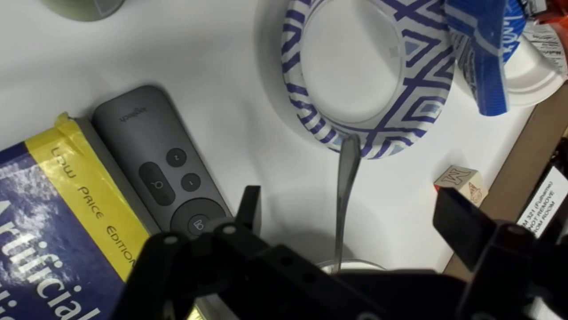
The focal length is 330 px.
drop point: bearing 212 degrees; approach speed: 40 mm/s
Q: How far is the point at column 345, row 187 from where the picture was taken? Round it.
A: about 0.17 m
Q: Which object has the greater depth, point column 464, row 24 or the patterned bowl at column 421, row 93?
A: the patterned bowl at column 421, row 93
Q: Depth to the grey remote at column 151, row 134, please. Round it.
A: about 0.21 m
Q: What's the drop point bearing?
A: 212 degrees
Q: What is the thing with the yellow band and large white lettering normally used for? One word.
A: Reading
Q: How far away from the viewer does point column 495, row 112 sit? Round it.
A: about 0.23 m
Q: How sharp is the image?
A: The image is a little soft and grainy, but the main objects are easy to make out.
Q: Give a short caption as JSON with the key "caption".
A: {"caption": "A robot gripper above a cluttered white table"}
